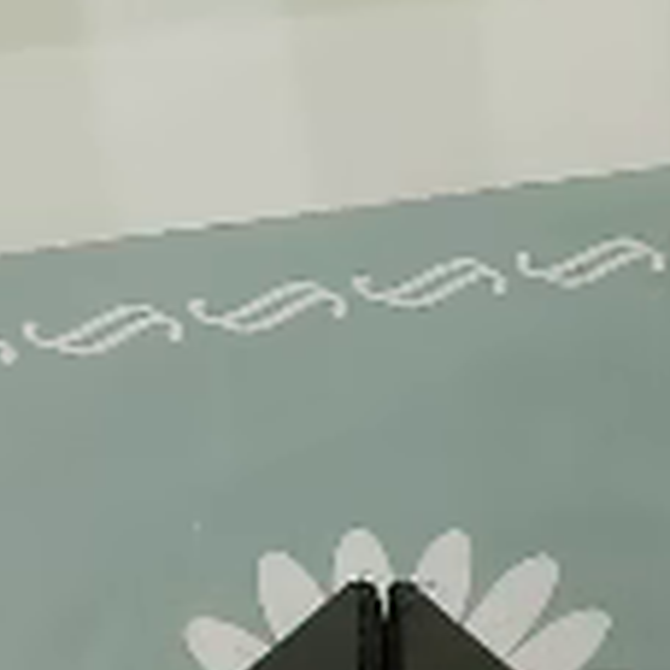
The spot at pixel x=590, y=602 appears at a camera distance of 32 centimetres.
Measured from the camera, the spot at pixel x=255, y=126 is 29 centimetres away.
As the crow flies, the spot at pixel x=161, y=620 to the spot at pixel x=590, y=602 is 10 centimetres.
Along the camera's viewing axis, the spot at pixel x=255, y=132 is 29 centimetres out.
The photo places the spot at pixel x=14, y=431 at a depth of 30 centimetres.
